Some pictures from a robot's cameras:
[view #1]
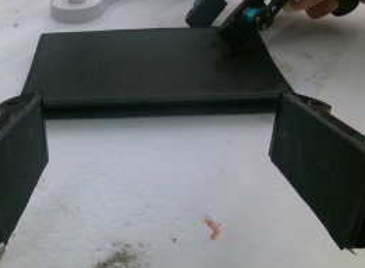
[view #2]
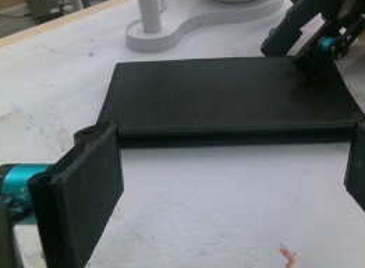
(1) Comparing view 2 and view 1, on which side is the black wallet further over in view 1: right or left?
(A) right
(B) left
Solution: B
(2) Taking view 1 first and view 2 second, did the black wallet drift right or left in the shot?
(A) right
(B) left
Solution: A
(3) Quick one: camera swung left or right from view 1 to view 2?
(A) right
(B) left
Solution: B
